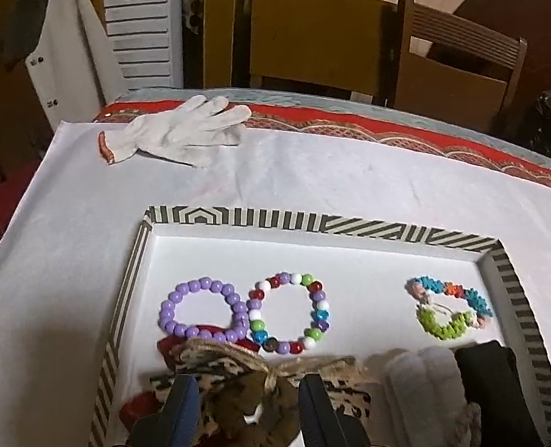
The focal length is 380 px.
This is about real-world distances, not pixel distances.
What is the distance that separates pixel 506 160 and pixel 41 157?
1.08m

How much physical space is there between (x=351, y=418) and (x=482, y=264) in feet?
1.03

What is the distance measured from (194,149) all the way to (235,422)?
1.026 feet

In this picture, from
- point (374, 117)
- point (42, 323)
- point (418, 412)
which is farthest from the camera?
point (374, 117)

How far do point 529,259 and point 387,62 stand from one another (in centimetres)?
66.9

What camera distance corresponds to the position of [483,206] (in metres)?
0.43

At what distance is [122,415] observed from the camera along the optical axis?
20.1 cm

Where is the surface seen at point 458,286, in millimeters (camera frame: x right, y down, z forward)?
(170, 52, 314)

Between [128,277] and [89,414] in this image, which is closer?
[89,414]

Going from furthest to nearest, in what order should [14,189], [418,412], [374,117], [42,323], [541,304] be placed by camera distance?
1. [14,189]
2. [374,117]
3. [541,304]
4. [42,323]
5. [418,412]

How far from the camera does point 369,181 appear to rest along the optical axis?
42.1cm

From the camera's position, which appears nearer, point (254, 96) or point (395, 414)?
point (395, 414)

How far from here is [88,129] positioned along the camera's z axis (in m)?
0.45

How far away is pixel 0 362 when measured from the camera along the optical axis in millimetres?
215

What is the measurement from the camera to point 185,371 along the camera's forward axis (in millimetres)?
203

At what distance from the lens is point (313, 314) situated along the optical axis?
0.28m

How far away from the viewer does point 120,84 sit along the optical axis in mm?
881

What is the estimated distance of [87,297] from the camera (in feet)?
0.88

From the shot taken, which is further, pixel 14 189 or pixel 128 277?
pixel 14 189

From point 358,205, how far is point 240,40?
0.78 meters

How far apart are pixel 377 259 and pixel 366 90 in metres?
0.75

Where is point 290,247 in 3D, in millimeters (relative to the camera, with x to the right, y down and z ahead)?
(13, 21, 326)

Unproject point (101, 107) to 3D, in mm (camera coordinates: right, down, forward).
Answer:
(-430, -312, 850)
